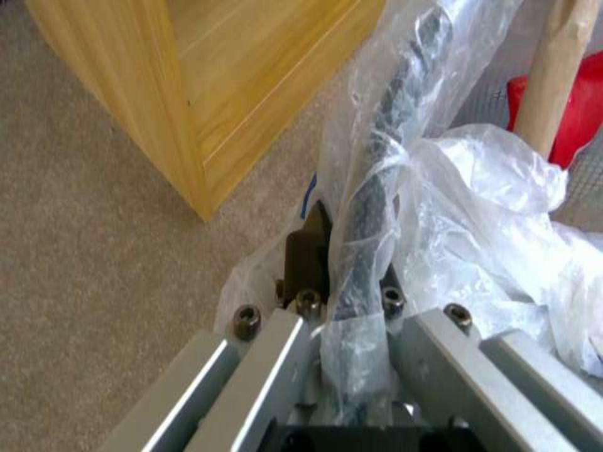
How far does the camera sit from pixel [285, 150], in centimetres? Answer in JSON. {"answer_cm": 52.3}
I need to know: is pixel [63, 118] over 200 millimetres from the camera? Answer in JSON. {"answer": true}
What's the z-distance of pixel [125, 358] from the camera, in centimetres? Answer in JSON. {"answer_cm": 38.1}
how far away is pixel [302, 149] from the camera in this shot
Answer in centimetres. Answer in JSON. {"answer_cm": 52.7}
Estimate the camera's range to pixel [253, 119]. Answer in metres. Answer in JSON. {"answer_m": 0.428}
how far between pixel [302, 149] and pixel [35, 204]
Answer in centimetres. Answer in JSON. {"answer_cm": 40.6}
